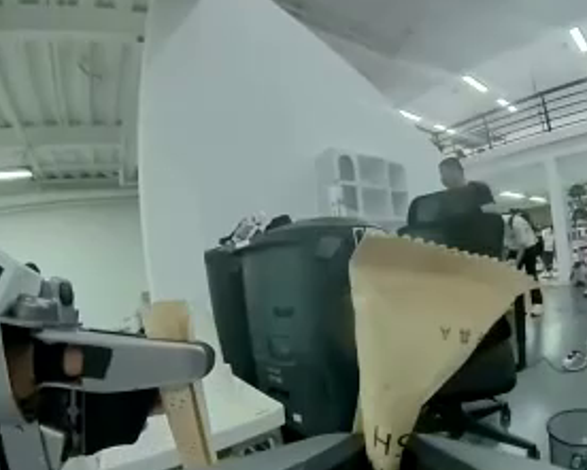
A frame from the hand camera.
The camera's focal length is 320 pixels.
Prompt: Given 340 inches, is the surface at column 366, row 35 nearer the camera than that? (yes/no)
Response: Yes.

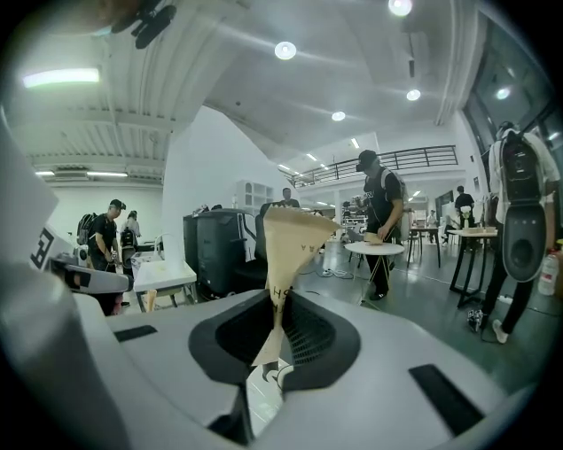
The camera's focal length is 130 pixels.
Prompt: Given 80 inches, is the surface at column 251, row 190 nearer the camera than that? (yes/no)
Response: No.

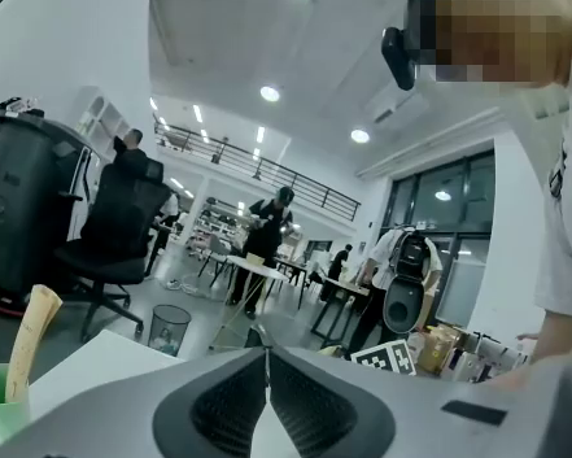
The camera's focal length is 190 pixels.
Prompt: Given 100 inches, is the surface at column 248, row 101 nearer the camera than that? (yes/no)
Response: No.

